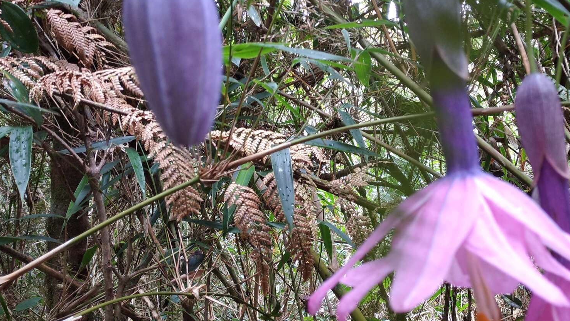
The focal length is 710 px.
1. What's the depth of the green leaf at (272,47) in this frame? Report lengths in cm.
43.9 cm
